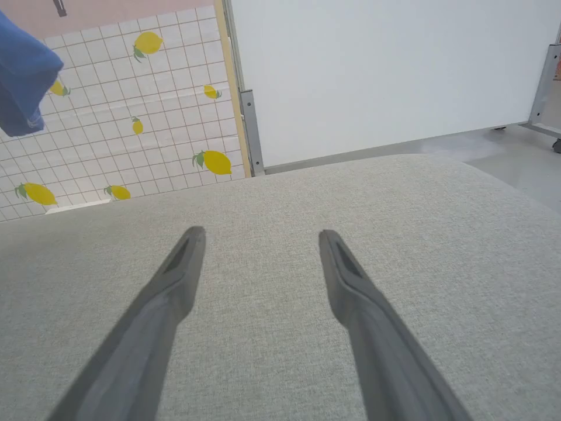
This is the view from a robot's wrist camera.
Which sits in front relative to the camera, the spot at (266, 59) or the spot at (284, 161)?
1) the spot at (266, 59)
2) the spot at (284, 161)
1
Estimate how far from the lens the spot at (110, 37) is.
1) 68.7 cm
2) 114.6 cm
1
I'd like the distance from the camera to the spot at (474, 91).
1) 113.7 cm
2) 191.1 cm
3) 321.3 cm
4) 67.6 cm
1
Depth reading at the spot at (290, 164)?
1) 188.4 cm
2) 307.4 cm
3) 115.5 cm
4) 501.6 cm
3
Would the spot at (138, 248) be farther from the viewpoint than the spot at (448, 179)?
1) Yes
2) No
2
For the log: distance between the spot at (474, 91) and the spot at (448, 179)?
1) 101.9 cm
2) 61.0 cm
1
